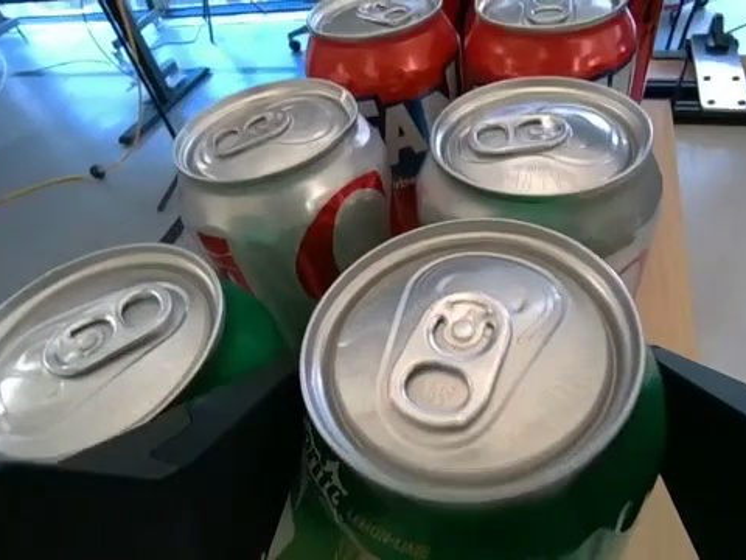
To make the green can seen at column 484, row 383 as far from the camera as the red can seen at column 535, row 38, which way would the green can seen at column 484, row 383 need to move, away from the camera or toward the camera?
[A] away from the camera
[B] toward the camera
[A] away from the camera
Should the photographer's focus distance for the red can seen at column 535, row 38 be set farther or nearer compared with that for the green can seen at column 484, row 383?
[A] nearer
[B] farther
[B] farther
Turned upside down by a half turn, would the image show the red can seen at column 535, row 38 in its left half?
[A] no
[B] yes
[B] yes
